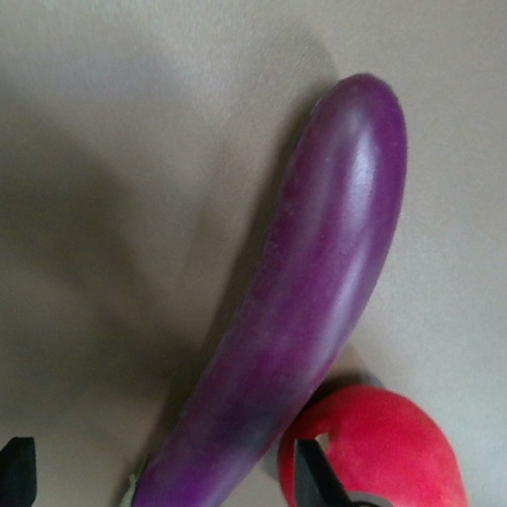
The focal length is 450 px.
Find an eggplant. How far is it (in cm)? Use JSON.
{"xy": [335, 217], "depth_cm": 12.9}
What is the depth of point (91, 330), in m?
0.17
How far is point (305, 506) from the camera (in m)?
0.13
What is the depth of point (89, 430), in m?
0.20
